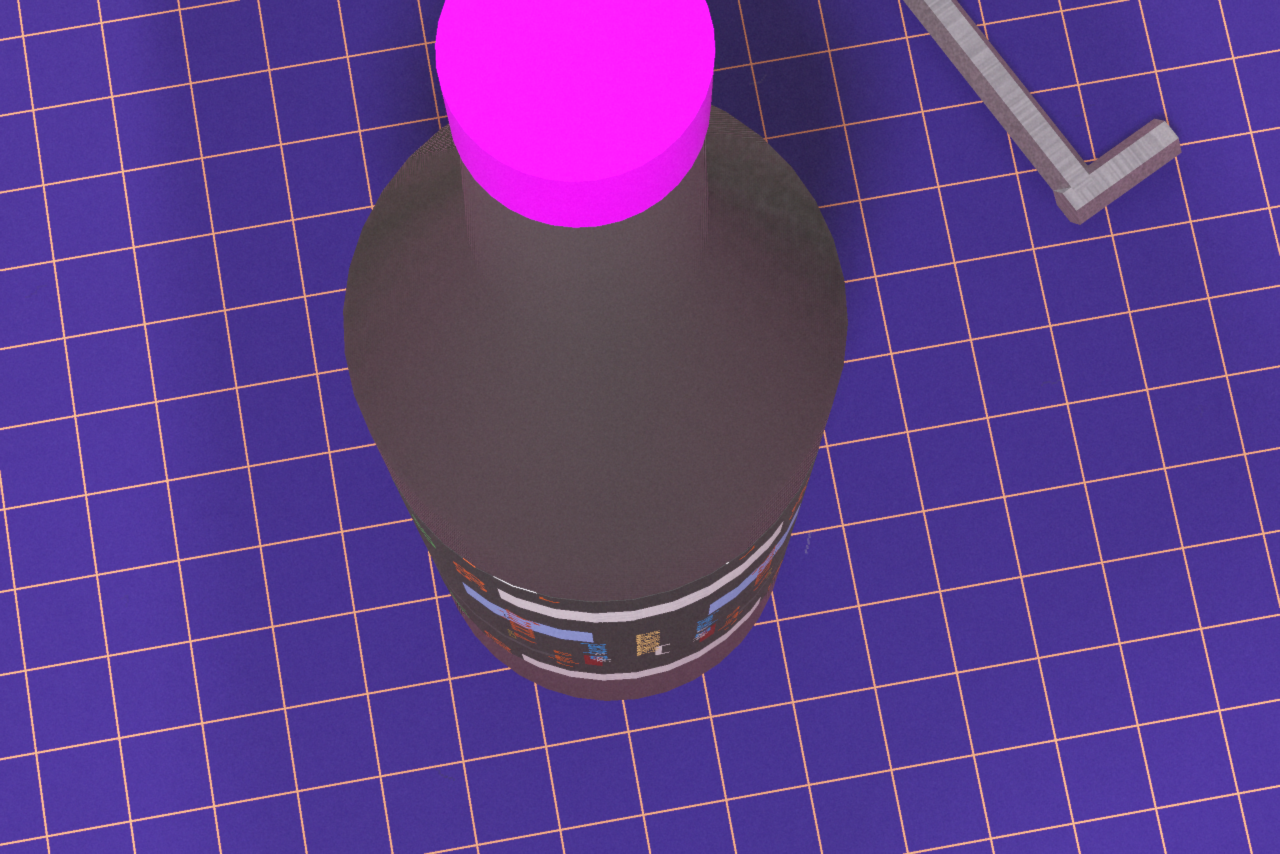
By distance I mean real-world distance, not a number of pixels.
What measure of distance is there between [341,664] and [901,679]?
4.80 inches

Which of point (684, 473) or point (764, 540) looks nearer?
point (684, 473)

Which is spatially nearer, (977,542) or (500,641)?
(500,641)

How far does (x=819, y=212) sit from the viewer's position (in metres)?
0.39

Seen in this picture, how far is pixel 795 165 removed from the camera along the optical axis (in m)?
0.59

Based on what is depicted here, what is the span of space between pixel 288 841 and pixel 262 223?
13.8 cm

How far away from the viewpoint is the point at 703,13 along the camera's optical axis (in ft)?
0.92

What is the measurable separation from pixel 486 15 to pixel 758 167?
10.2cm

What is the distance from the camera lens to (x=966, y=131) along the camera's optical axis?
1.945 ft

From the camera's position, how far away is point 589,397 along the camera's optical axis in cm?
35.0

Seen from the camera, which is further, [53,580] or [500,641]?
[53,580]

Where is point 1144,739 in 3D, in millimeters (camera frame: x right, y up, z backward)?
(109, -68, -564)

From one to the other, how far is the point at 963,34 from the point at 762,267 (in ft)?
0.81

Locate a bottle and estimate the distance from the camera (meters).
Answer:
[596, 343], 0.340 meters

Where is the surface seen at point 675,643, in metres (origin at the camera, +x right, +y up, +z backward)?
(0.007, -0.041, -0.489)

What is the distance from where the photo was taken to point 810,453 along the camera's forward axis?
1.293 ft

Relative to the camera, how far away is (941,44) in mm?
592

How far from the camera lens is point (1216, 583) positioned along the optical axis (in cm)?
57.1
